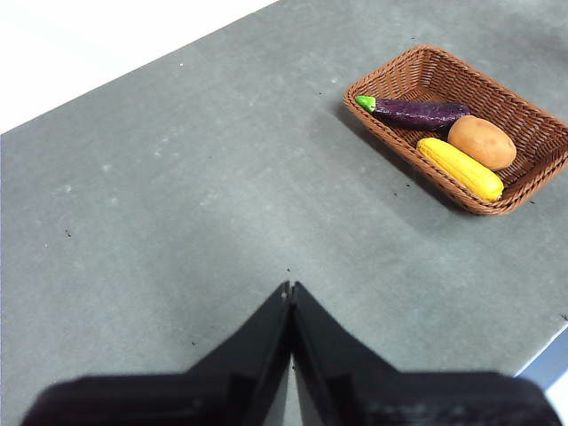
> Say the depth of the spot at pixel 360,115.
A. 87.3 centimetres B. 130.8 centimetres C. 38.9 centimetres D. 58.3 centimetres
D. 58.3 centimetres
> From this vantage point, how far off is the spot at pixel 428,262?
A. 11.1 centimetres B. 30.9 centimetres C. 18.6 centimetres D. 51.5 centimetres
D. 51.5 centimetres
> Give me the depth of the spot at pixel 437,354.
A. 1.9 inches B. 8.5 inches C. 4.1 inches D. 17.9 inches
D. 17.9 inches
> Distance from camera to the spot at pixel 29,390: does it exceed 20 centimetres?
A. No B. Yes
B. Yes
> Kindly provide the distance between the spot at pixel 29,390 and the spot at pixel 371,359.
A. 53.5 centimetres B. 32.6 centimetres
A. 53.5 centimetres
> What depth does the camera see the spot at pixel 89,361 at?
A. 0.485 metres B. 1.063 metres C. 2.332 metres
A. 0.485 metres
